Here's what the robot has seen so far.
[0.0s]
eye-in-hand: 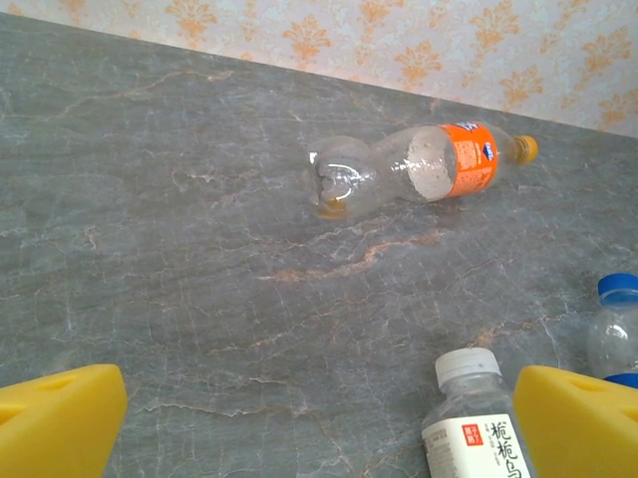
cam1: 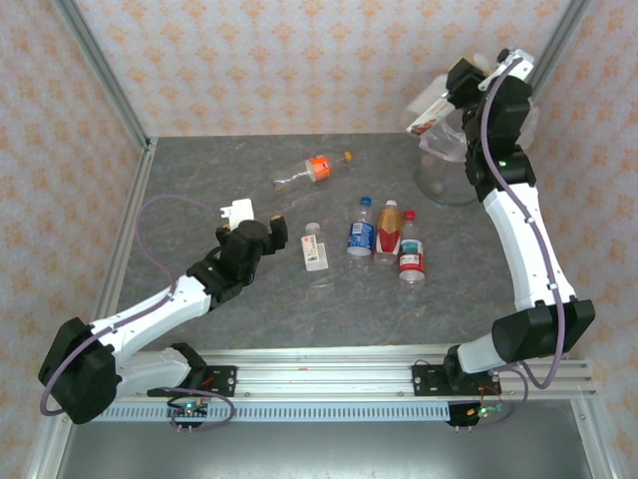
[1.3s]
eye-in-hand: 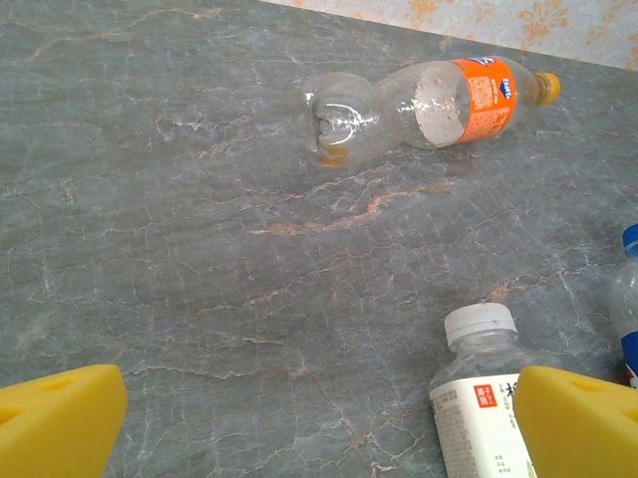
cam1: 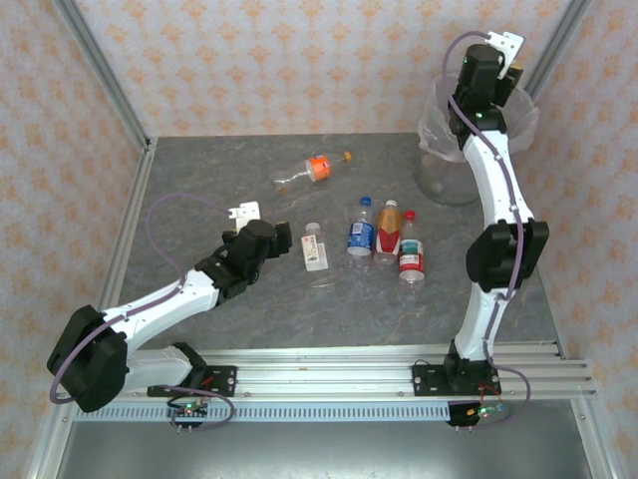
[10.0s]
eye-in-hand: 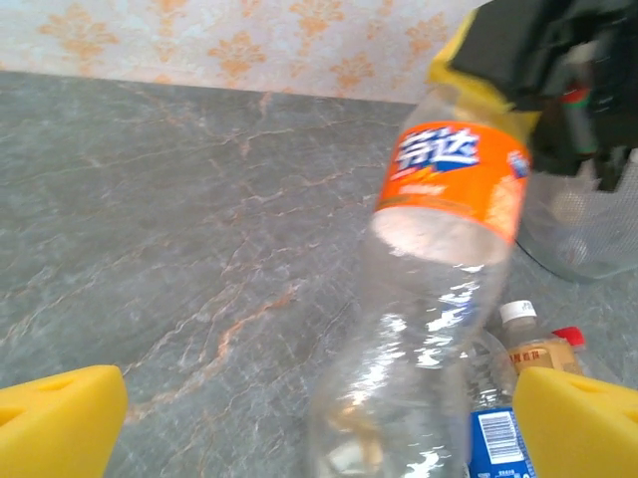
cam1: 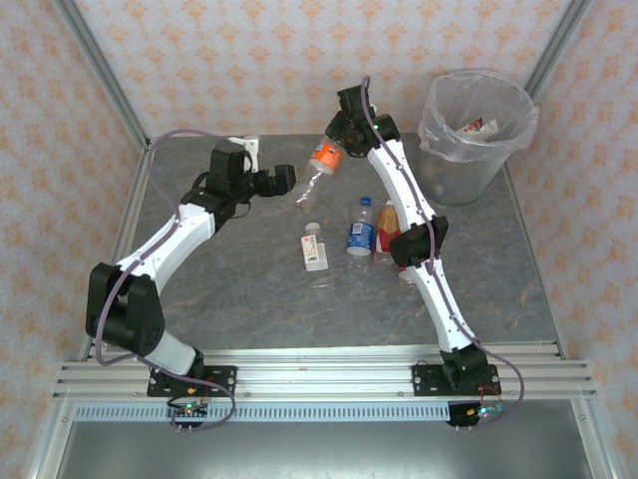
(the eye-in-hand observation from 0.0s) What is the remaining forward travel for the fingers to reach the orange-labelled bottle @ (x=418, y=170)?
26.0 centimeters
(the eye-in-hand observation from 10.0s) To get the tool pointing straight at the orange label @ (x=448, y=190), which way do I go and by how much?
Right by 5.8 centimeters; up by 1.5 centimeters
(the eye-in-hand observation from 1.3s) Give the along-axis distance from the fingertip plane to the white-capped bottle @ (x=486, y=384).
8.1 centimeters
